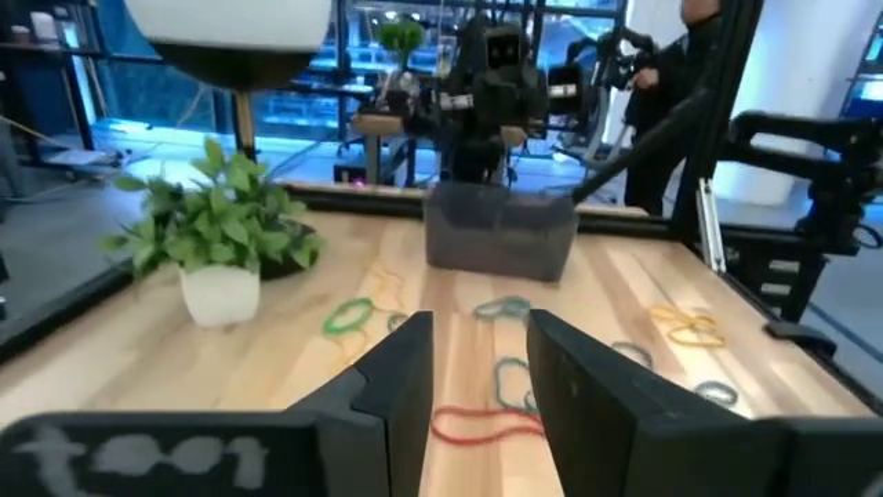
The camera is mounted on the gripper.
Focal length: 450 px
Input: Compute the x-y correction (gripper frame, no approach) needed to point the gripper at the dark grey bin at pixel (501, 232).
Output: 58mm to the right, then 109mm down.
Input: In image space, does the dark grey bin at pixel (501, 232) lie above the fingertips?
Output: Yes.
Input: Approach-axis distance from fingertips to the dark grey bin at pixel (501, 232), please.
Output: 429mm.
